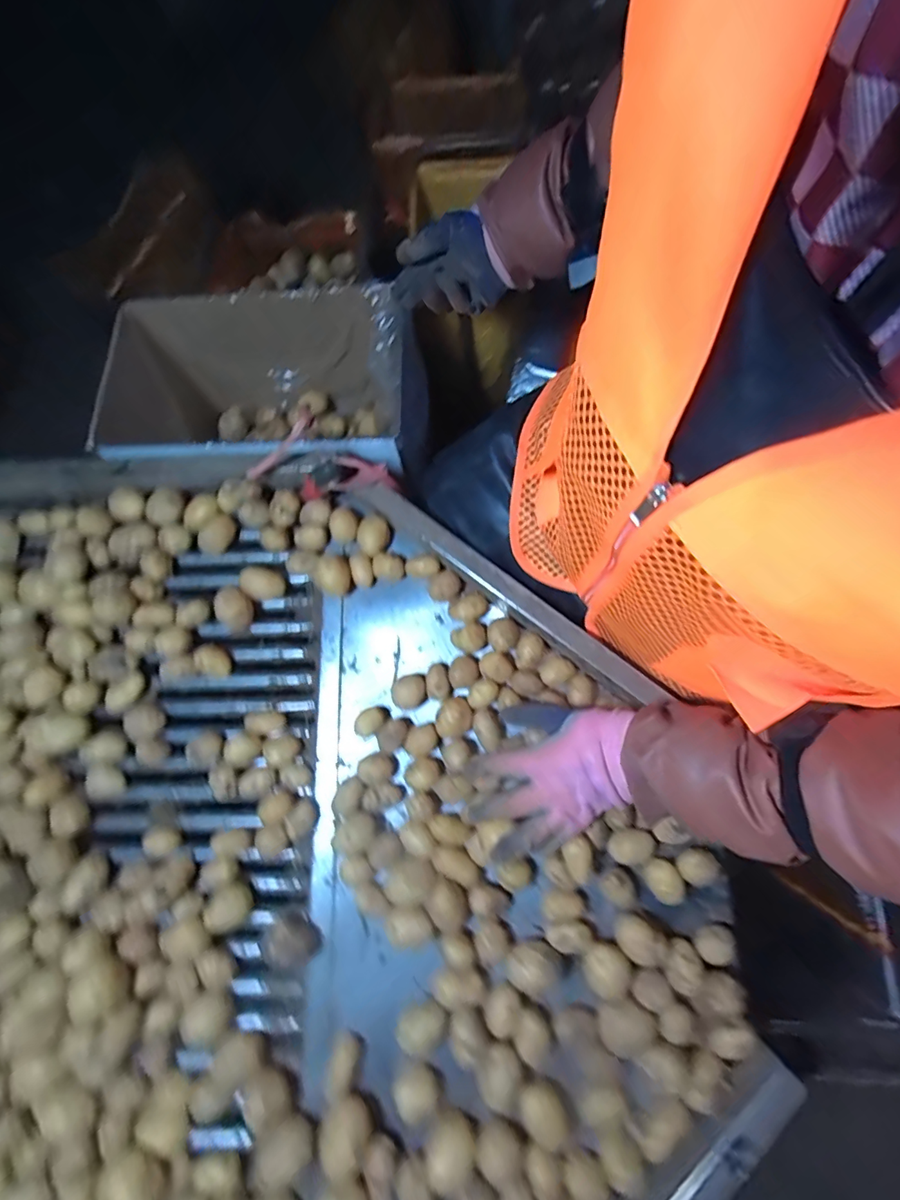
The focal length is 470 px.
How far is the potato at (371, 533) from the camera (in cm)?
56.7
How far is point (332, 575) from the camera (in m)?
0.542
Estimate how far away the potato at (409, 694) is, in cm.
53.1
